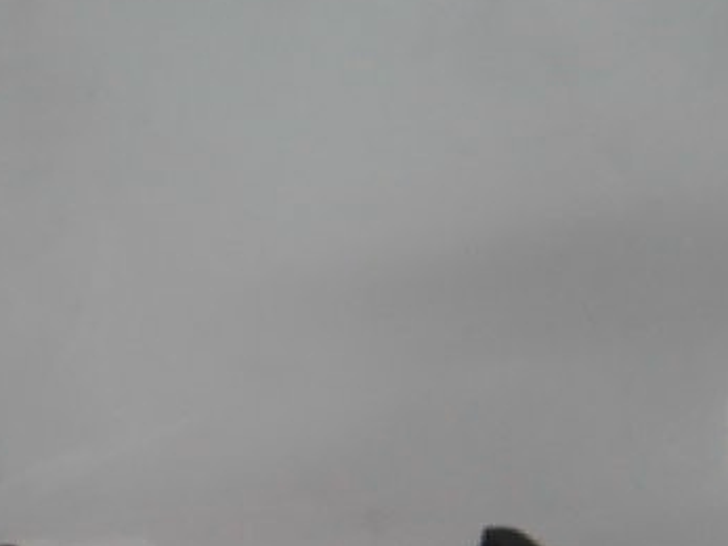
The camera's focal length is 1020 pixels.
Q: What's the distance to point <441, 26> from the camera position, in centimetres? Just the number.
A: 31.5
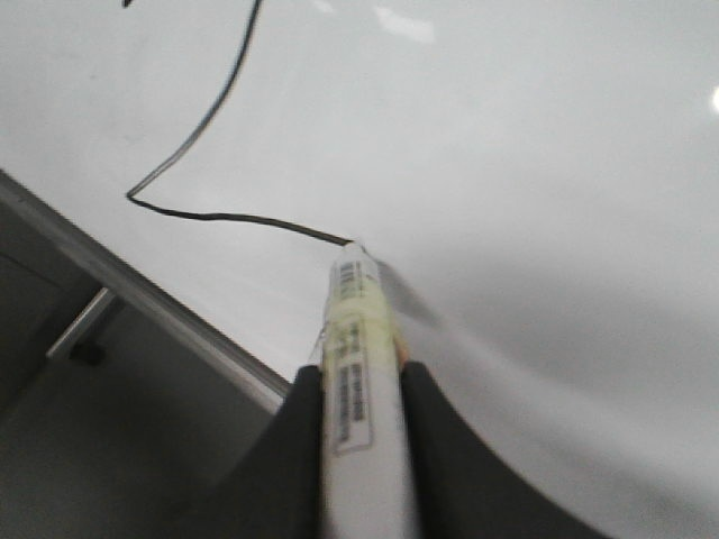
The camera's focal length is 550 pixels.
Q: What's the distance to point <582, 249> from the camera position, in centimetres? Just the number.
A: 13.6
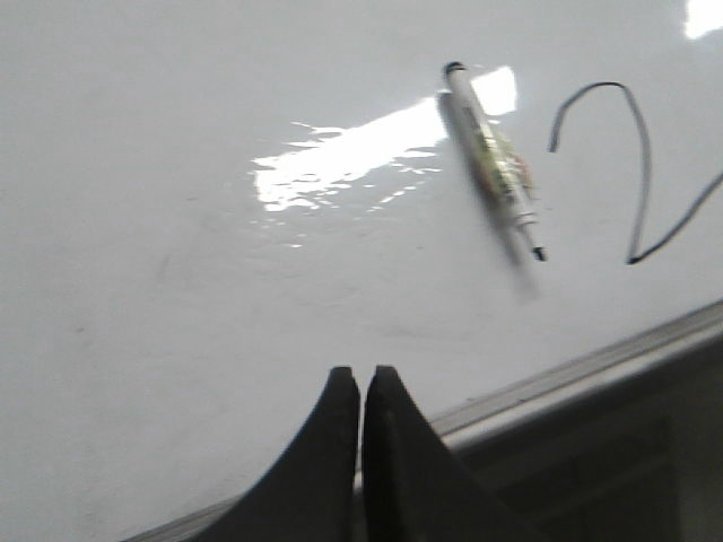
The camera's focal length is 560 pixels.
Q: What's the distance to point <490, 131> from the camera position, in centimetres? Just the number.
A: 33.0
